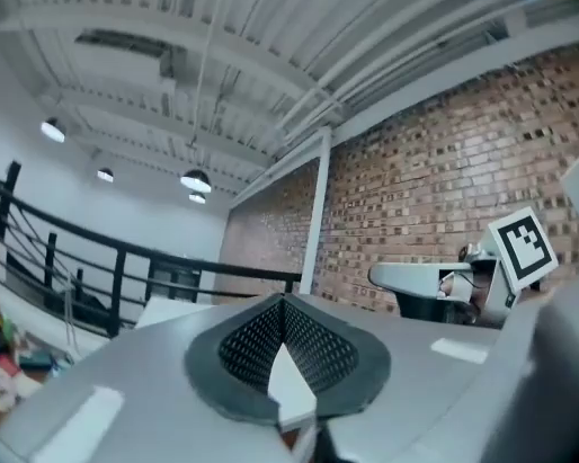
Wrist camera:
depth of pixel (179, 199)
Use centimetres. 516.9
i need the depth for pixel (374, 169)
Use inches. 49.2
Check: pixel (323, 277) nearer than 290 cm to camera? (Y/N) Y.
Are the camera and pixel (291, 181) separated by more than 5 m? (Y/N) N.
